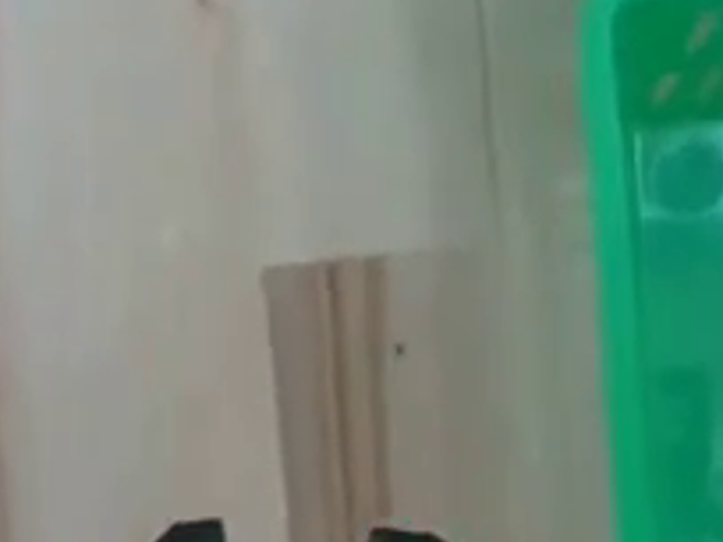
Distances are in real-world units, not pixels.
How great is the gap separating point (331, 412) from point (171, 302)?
0.036m

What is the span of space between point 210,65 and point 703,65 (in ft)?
0.278

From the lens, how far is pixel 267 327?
21.5 cm

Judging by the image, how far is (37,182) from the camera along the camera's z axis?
0.217 m

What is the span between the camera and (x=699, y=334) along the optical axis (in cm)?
21.1

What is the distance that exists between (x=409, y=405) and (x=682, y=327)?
0.161 ft

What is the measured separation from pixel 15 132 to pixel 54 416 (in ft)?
0.181

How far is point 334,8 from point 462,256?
0.051 meters

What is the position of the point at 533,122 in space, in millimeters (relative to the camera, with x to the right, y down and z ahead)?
(30, -26, 215)

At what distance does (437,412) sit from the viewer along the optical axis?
0.214 meters

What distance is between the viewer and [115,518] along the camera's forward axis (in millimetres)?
214

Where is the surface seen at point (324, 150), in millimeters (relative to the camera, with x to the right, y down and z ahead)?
(-8, -22, 216)

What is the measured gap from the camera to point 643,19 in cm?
16.4

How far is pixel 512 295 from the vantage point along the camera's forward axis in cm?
21.4

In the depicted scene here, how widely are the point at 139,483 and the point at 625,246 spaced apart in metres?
0.104

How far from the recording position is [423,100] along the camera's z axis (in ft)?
0.708

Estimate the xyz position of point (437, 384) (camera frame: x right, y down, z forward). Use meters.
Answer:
(0.013, 0.021, 0.214)

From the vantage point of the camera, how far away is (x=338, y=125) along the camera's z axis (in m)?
0.216
